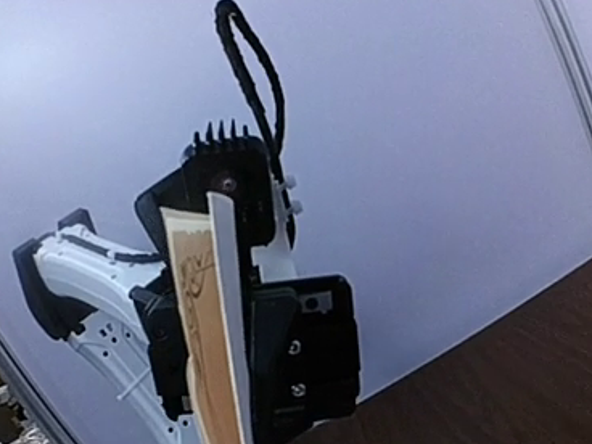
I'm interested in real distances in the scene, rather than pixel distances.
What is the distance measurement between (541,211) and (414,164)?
0.803 feet

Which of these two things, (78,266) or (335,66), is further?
(335,66)

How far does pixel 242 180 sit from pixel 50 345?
0.646 metres

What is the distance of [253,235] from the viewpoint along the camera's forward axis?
24.3 centimetres

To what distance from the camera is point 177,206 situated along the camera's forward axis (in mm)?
310

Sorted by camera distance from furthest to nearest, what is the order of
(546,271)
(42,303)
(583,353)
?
(546,271)
(583,353)
(42,303)

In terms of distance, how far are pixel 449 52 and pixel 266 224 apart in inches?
25.42

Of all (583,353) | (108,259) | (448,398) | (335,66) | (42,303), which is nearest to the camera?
(108,259)

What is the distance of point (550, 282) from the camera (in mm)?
868

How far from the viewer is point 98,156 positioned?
714 mm

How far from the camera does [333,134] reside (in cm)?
76.6

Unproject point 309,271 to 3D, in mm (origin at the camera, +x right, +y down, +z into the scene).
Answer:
(20, 71, 789)

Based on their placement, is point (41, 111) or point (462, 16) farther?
point (462, 16)

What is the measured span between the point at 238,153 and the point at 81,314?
40.1cm

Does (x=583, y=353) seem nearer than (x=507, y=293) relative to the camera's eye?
Yes

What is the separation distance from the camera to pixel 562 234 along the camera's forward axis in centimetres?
85.7

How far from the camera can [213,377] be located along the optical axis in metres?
0.120

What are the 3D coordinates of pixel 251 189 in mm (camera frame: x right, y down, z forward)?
(-19, -14, 231)

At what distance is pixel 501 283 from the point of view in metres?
0.848

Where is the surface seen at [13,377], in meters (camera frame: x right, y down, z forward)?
(-0.431, 0.222, 0.728)

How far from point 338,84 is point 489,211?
12.21 inches

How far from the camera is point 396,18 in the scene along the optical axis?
758 millimetres

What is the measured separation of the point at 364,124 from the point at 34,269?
483 millimetres
